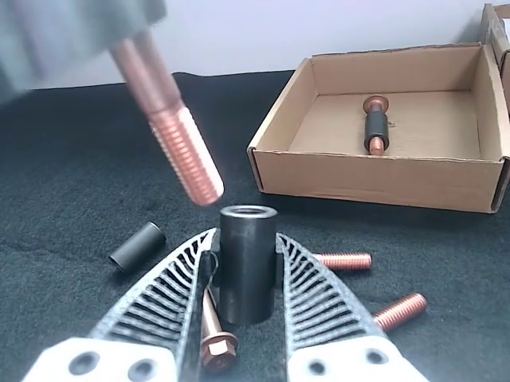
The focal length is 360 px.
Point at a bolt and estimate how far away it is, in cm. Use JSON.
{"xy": [406, 308], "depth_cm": 17.8}
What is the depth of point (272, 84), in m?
0.439
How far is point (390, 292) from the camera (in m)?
0.191
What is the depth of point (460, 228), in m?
0.210
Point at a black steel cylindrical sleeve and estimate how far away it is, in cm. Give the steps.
Position in the image: (247, 226)
Endpoints: (220, 264), (275, 265)
Size in pixels = sqrt((275 - 220)^2 + (265 - 264)^2) = 55 px
Actual size: about 1.9 cm
Depth = focal length * actual size / size in pixels = 360 * 1.9 / 55 = 12.4 cm
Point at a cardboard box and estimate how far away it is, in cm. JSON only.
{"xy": [443, 161], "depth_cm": 21.3}
